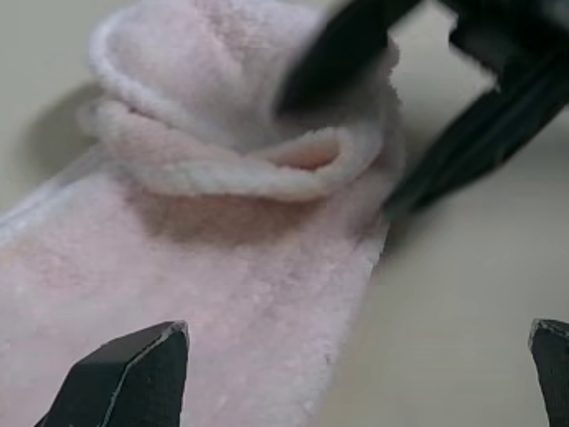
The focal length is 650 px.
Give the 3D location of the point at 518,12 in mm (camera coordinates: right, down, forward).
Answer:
(72, -61, 205)

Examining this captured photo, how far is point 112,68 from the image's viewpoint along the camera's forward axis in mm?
219

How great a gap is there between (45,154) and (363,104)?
11.5 cm

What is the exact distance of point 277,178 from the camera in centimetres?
19.5

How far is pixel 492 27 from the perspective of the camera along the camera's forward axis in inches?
8.52

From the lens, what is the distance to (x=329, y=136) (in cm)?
21.3

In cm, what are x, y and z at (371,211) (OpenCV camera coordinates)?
(2.8, 0.0, 21.1)

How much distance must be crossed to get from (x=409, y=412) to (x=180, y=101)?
129 millimetres

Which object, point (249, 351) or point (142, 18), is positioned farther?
point (142, 18)

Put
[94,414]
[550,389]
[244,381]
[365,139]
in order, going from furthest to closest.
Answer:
[365,139], [244,381], [550,389], [94,414]

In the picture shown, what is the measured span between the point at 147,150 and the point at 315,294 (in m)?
0.07

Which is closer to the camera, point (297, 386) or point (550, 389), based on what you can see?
point (550, 389)

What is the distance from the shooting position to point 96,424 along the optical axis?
65 mm

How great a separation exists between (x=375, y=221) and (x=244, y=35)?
9.0 cm

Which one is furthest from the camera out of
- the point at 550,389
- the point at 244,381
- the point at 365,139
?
the point at 365,139

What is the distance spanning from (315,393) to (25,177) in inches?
5.17

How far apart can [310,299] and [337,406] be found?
0.109 ft

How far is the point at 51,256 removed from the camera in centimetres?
18.1

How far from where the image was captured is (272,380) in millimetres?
156

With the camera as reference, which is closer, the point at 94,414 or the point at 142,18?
the point at 94,414

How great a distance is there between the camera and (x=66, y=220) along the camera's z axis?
19.2 centimetres

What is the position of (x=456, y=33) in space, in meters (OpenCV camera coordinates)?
(0.058, -0.061, 0.228)

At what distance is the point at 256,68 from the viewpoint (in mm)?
243
